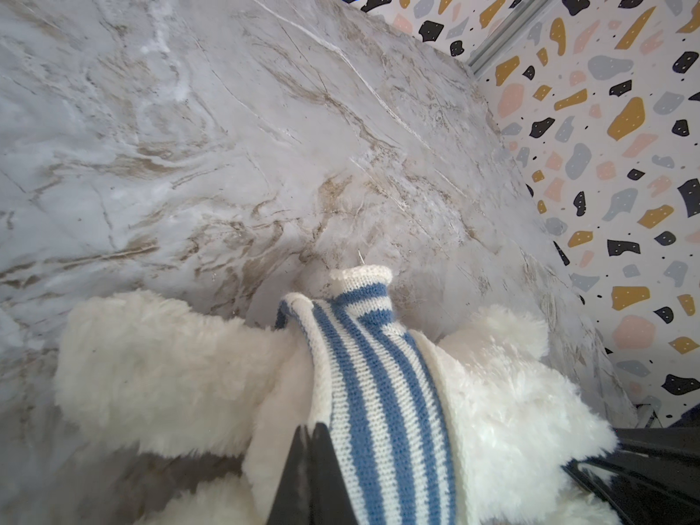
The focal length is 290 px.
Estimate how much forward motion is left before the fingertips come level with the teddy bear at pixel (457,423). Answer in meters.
Roughly 0.025 meters
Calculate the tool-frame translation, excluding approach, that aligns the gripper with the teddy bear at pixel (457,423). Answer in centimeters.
Right by 6.5 centimeters / down by 2.3 centimeters
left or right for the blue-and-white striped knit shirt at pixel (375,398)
Right
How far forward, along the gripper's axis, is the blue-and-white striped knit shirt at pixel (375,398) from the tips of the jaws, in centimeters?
Roughly 1.9 centimeters
